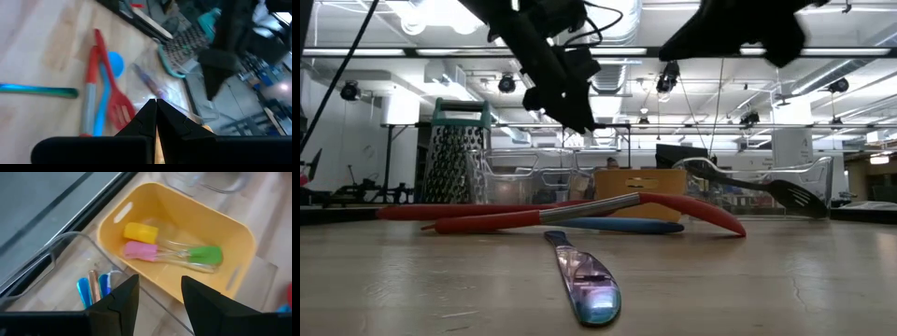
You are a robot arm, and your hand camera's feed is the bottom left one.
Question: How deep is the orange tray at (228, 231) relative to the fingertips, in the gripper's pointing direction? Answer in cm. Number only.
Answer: 13.7

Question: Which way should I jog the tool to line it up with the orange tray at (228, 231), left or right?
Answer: right

